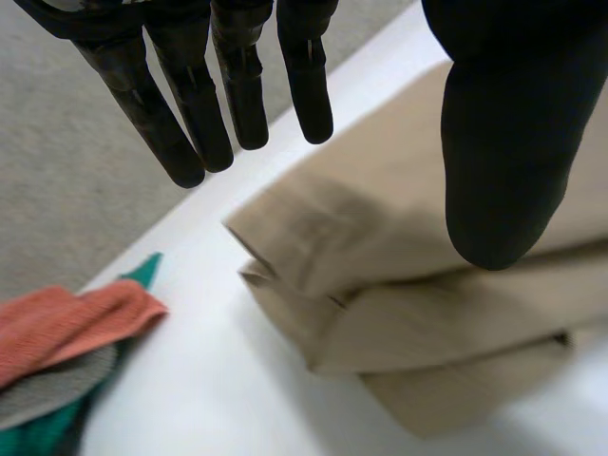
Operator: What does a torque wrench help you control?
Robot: It helps you control how tightly a bolt or nut is fastened.
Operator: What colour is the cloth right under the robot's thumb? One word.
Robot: Tan
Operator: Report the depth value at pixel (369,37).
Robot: ~77.0 cm.
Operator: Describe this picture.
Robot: A black robotic hand hovers over a folded tan cloth on a white surface, with a small pile of orange, grey and green cloths off to the left.
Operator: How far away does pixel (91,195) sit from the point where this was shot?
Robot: ~59.9 cm.
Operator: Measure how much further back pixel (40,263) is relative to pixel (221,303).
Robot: ~26.2 cm.
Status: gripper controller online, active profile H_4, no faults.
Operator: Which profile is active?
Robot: The active profile is H_4.
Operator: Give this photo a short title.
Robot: Robot hand above folded fabric
